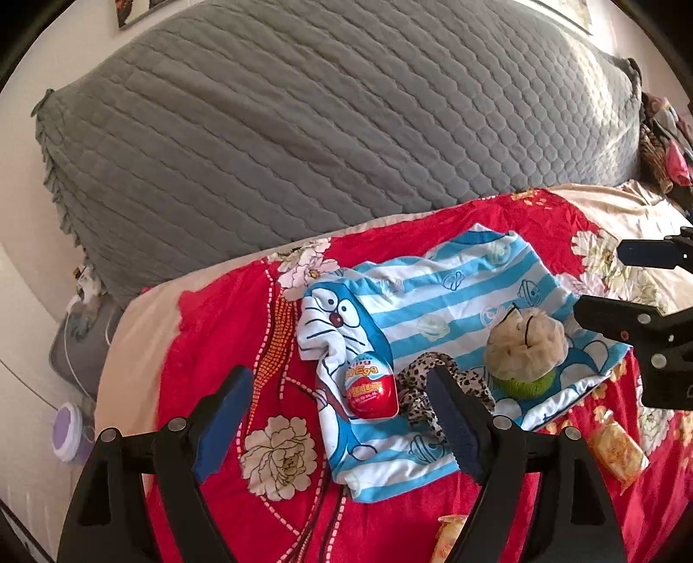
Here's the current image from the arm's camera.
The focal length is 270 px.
Depth comparison of the blue-striped cartoon cloth @ <433, 303> and the leopard-print scrunchie @ <417, 376>: the farther is the blue-striped cartoon cloth.
Seen from the camera, the grey quilted cover @ <325, 129> lies further off than the red floral quilt @ <216, 346> by about 7 centimeters.
Along the camera's viewing axis, the red egg-shaped candy @ <372, 387> is 23 centimeters out.
In camera coordinates, the point at <163, 150> has a depth of 35 centimeters.
Of the point at <496, 387> and the point at <251, 102>, nearest the camera position is the point at <496, 387>.
